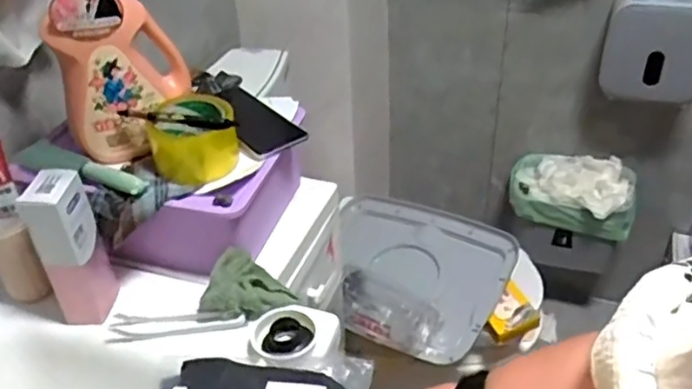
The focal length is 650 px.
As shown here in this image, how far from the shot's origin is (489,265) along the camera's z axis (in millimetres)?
1136

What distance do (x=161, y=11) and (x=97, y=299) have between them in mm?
741

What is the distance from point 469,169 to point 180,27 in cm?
87.1

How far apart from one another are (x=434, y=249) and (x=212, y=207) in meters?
0.580

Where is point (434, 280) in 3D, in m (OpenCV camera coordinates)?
(0.159, 0.155, 1.158)

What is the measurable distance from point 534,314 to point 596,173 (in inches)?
25.18

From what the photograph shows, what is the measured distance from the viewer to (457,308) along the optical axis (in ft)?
3.637

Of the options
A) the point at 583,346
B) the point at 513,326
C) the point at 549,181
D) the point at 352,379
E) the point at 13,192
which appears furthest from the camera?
the point at 549,181

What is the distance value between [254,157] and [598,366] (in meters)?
0.525

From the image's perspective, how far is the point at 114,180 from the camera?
0.703 metres

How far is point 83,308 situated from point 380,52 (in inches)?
35.91

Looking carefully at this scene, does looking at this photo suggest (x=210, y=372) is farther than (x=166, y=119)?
No

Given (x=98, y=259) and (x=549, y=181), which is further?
(x=549, y=181)

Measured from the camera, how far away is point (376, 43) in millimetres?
1395

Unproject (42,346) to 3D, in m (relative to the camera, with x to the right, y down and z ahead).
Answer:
(-0.342, 0.171, 0.728)

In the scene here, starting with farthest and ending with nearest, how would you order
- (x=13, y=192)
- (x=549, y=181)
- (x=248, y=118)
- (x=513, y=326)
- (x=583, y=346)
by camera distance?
(x=549, y=181) > (x=513, y=326) > (x=248, y=118) > (x=13, y=192) > (x=583, y=346)

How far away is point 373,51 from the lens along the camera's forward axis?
137.7 centimetres

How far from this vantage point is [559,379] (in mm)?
341

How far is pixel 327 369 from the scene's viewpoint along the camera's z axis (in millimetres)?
623

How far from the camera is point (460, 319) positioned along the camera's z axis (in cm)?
108.3

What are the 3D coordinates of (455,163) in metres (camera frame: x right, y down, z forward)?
(0.298, -0.084, 1.764)

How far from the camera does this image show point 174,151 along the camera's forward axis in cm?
72.4

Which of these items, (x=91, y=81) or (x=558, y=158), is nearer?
(x=91, y=81)
